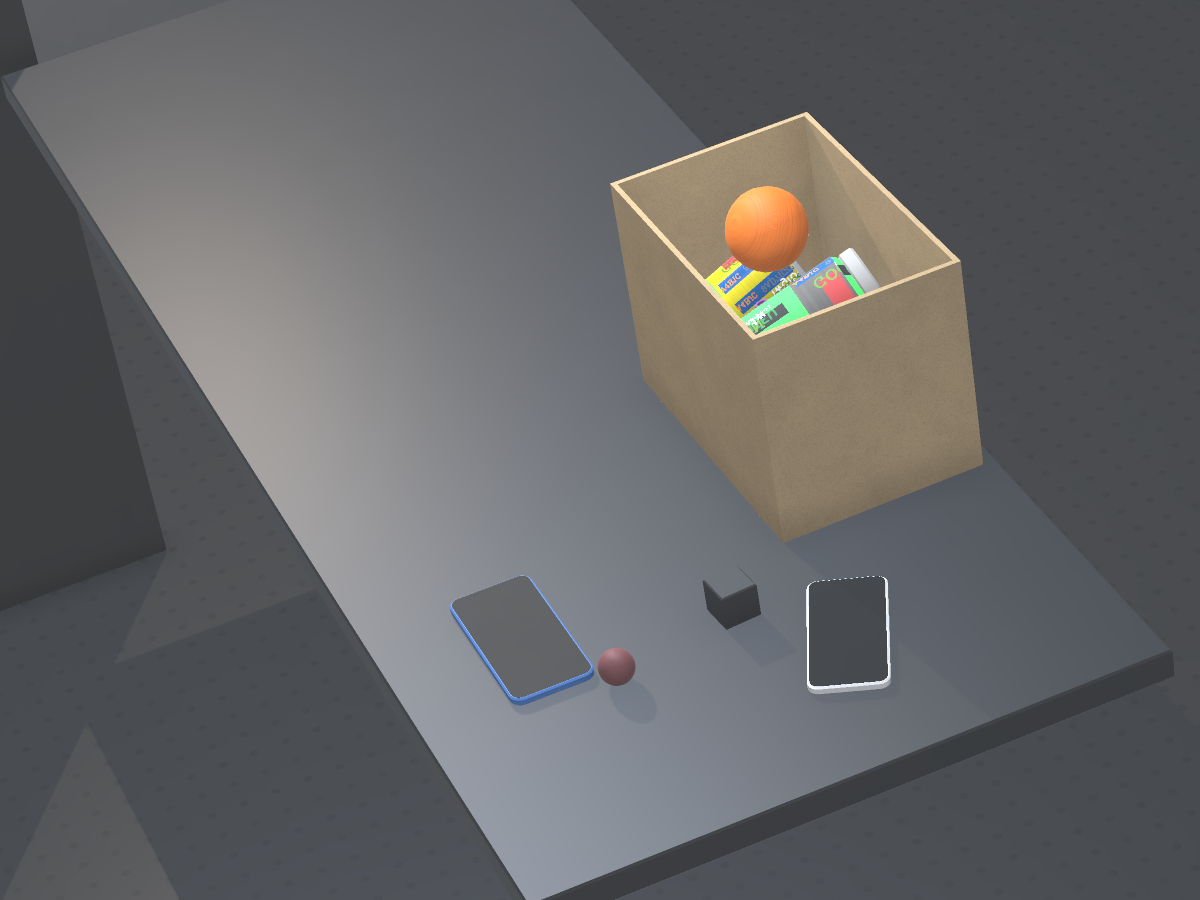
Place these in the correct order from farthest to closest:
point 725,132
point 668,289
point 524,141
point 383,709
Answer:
point 725,132 → point 383,709 → point 524,141 → point 668,289

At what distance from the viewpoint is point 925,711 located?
333.6 centimetres

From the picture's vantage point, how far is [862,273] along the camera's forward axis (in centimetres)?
350.4

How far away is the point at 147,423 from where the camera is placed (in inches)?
200.43

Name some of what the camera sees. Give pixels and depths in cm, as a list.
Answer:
- ball (616, 666): 339.9 cm
- phone (848, 635): 341.7 cm

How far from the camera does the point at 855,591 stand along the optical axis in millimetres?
3463

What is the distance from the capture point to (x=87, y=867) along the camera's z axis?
441.8cm

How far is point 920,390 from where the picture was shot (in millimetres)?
3522

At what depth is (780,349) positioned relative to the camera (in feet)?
11.268

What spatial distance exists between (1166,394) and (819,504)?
4.533 feet

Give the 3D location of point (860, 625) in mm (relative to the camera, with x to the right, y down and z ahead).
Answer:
(222, 149, 3425)

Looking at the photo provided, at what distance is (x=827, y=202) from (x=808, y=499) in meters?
0.331

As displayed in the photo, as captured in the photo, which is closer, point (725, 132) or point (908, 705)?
point (908, 705)

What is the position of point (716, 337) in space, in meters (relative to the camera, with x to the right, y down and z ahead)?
(0.102, -0.098, 3.512)

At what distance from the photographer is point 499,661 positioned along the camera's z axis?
3457mm

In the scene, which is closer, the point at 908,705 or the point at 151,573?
the point at 908,705

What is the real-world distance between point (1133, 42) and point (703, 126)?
59.7 cm

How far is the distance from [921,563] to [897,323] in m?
0.210
